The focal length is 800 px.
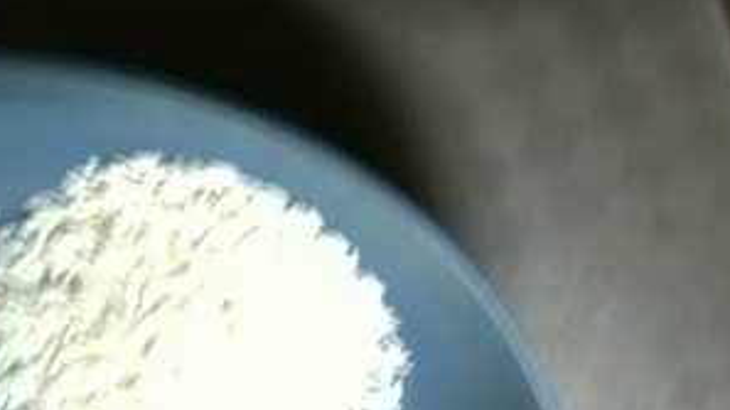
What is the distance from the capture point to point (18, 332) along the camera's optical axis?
184 millimetres

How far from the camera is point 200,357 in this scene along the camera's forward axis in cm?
18.8

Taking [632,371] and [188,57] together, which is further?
[632,371]

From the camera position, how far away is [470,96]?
18.0 centimetres

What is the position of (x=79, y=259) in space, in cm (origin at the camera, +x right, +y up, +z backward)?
(-6.3, -1.2, -18.0)

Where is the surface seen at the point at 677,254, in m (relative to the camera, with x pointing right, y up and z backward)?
(0.078, -0.012, -0.194)

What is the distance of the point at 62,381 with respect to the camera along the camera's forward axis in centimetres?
18.7

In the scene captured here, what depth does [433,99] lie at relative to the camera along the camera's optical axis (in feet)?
0.59

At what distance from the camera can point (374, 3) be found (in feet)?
0.57

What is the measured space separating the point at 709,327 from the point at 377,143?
9.9cm

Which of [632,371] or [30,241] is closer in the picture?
[30,241]

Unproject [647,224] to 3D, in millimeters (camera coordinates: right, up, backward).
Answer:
(69, -5, -191)

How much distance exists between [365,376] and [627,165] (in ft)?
0.27

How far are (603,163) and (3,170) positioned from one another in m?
0.13

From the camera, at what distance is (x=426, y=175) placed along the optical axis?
0.606 ft

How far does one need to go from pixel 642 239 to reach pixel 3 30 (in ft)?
0.50

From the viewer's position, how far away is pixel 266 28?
0.570ft

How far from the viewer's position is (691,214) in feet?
0.63

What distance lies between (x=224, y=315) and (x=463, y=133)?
2.72 inches

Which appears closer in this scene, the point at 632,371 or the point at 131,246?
the point at 131,246

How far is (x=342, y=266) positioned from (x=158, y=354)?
4.8 centimetres
